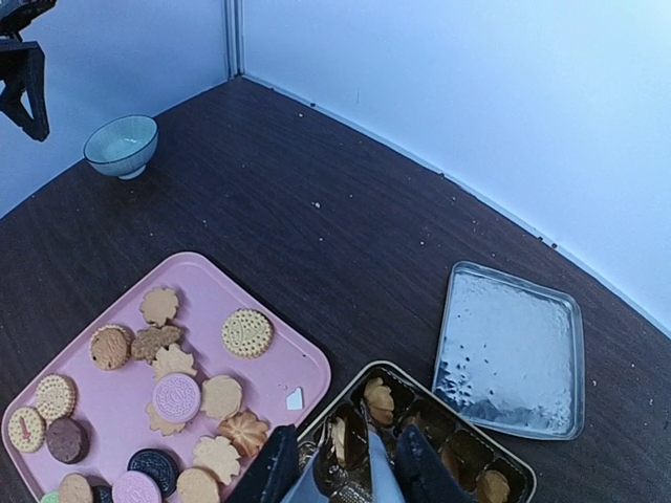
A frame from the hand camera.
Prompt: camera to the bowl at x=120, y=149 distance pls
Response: 17.4 in

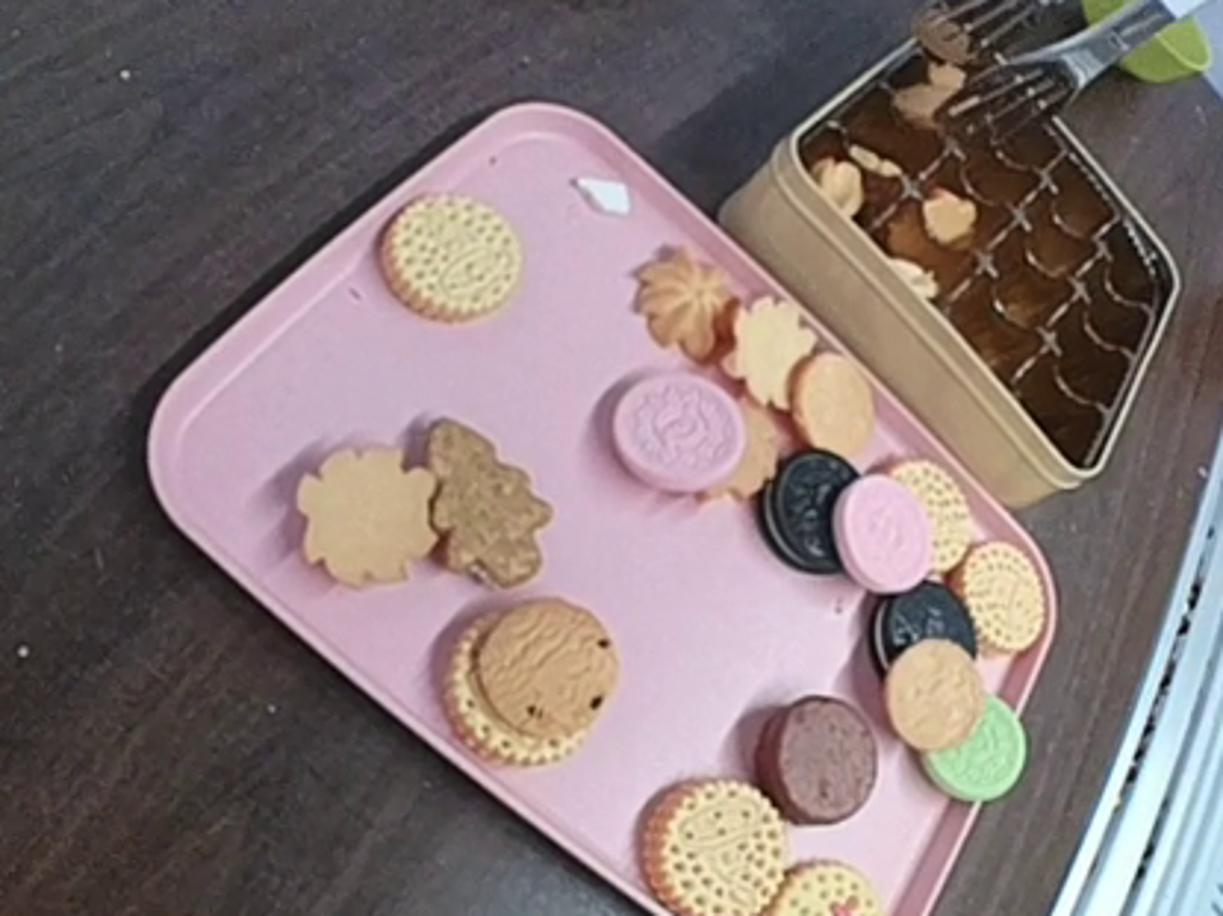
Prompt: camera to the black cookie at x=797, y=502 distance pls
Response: 14.0 in

